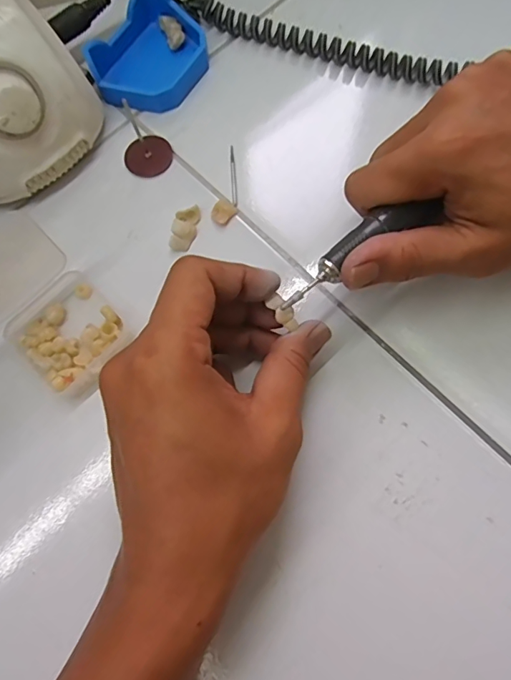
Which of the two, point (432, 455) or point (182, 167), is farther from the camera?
point (182, 167)

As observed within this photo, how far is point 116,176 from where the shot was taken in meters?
0.295

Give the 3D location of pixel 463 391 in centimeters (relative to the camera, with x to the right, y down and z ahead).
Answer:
(11.1, 2.7, 25.0)

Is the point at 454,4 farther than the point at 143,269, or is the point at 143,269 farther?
the point at 454,4

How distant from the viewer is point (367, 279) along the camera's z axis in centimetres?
22.0

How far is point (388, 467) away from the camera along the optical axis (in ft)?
0.789

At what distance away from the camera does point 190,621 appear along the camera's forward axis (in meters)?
0.174

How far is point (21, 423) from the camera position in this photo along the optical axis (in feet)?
1.006

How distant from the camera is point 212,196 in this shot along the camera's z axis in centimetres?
29.0

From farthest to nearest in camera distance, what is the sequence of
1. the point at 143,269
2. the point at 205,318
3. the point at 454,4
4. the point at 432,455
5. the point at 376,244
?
the point at 454,4 → the point at 143,269 → the point at 432,455 → the point at 376,244 → the point at 205,318

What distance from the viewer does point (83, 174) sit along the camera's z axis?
11.76 inches

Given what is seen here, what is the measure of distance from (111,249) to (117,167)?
0.194 feet

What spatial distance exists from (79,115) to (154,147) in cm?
4.7

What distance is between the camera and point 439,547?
23.1 centimetres

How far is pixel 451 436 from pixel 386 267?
9.6cm

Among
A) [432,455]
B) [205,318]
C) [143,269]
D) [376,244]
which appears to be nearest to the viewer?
[205,318]

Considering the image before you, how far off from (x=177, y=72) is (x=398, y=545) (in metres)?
0.315

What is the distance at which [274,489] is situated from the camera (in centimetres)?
19.0

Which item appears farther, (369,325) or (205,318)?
(369,325)

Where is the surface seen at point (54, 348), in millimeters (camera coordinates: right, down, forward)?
(-111, 5, 257)

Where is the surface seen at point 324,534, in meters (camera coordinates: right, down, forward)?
(0.034, 0.096, 0.231)

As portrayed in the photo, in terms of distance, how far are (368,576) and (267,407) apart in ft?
0.334

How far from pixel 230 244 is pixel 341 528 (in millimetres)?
170
